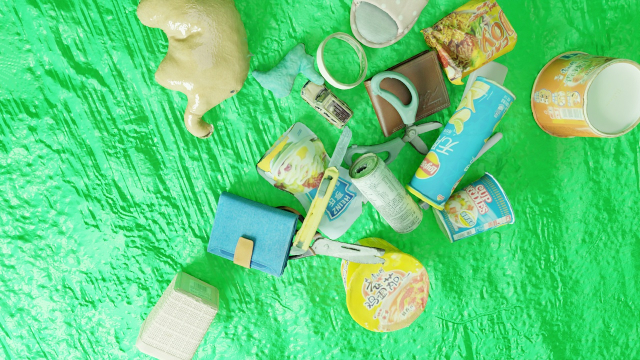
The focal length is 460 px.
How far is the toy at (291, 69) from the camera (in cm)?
69.9
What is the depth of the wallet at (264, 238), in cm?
72.8
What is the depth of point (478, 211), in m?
0.734
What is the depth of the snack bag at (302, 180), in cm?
75.0
